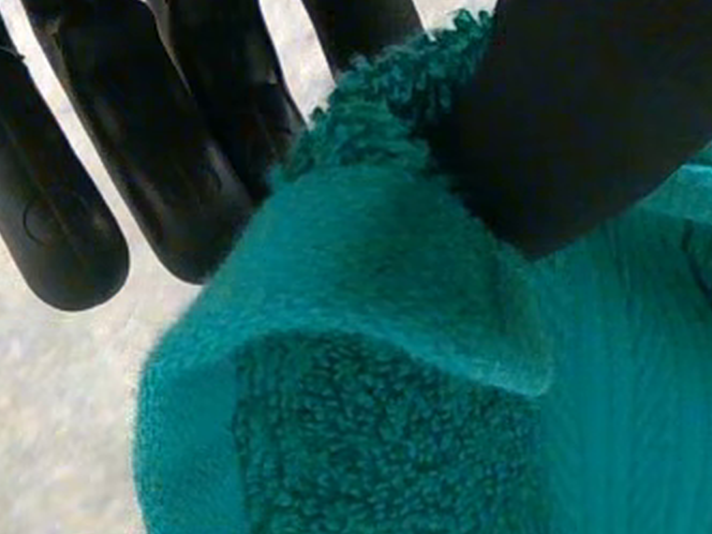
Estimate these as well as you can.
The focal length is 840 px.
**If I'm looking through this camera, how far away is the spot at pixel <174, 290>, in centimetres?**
69.7

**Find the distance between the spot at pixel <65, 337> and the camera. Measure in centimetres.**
66.1

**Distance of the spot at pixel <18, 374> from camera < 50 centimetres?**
nope

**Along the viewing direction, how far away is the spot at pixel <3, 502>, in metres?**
0.625

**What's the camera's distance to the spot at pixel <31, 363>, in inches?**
25.5

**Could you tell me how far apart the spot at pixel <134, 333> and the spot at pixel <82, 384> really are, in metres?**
0.058

